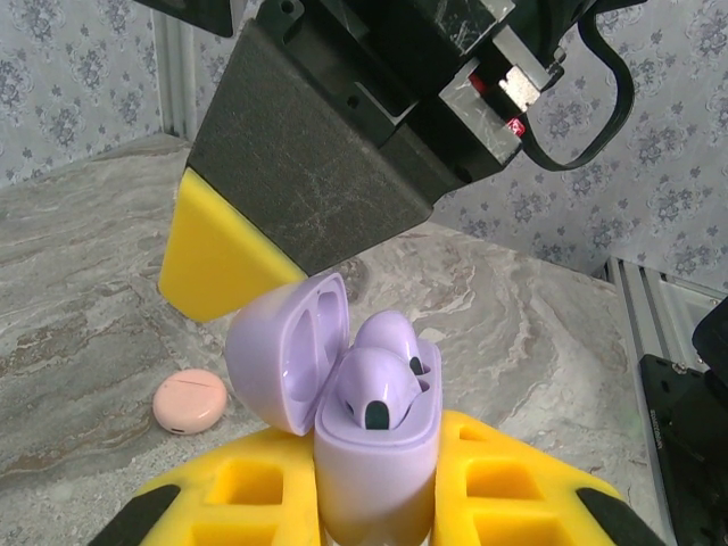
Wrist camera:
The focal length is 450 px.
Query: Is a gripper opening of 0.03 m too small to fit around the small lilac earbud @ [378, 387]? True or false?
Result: False.
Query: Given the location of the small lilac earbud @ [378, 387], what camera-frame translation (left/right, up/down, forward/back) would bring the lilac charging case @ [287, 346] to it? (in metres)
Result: 0.014 right / 0.006 down / 0.003 back
